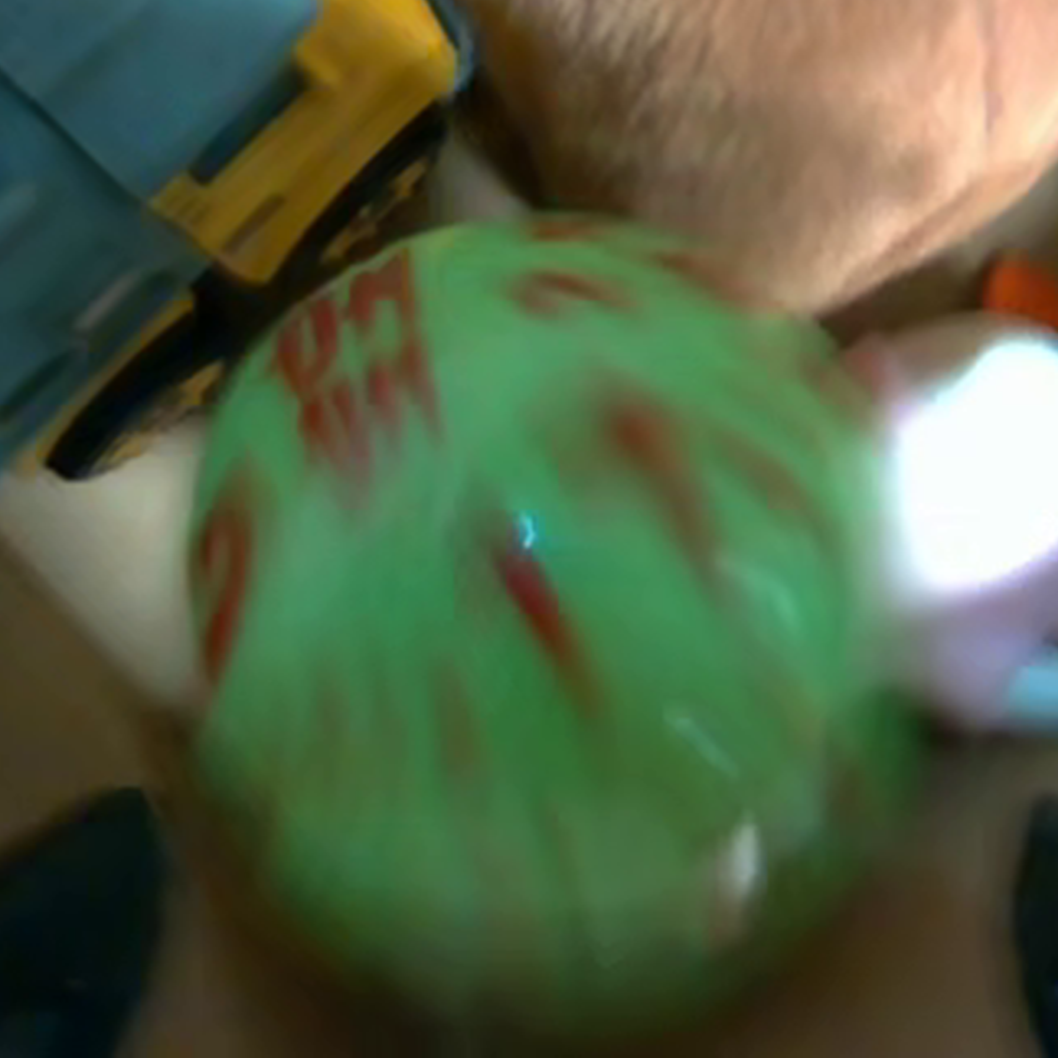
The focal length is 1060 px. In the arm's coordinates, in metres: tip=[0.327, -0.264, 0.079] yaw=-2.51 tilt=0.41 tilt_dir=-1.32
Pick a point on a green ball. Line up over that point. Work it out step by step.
Green ball: at (553, 746)
Going straight down, the gripper lands at: (554, 843)
Gap right in the image ≈ -0.001 m
Gap up in the image ≈ 0.009 m
Image right, in the arm's axes = (cos(yaw), sin(yaw)) = (cos(-2.51), sin(-2.51)) = (-0.807, -0.590)
Image up, in the arm's axes = (-sin(yaw), cos(yaw)) = (0.590, -0.807)
Move = gap right * image right + gap up * image up = -0.001 * (-0.807, -0.590) + 0.009 * (0.590, -0.807) = (0.006, -0.007) m
Target = tip + move = (0.327, -0.264) + (0.006, -0.007) = (0.333, -0.271) m
Distance to move = sqrt(0.006^2 + (-0.007)^2) = 0.009 m
Lined up before moving (within 0.02 m)? 0.009 < 0.02, so yes
